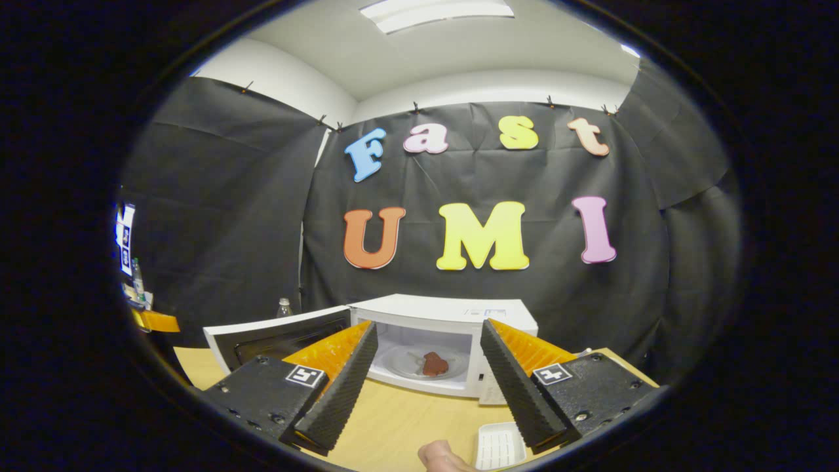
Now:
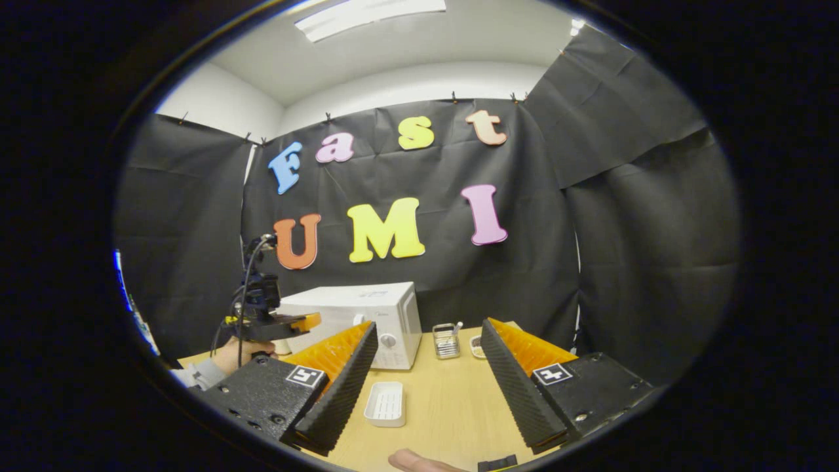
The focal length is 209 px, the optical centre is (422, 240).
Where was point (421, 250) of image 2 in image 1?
[524, 263]
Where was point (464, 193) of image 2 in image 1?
[575, 203]
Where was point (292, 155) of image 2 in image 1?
[374, 141]
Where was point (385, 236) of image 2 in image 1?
[483, 242]
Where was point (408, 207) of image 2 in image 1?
[513, 212]
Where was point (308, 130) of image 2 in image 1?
[392, 118]
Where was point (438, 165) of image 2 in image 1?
[544, 170]
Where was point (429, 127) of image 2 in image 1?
[531, 128]
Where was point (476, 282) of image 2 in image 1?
[577, 306]
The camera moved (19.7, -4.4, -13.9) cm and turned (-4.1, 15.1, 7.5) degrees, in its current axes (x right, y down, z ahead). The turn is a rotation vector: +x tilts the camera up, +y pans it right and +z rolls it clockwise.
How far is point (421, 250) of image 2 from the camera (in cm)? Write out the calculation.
In image 1: (524, 263)
Lens distortion: too large to triangulate
Estimated depth: about 93.6 cm
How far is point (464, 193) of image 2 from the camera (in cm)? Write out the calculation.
In image 1: (575, 203)
Lens distortion: too large to triangulate
Estimated depth: about 92.1 cm
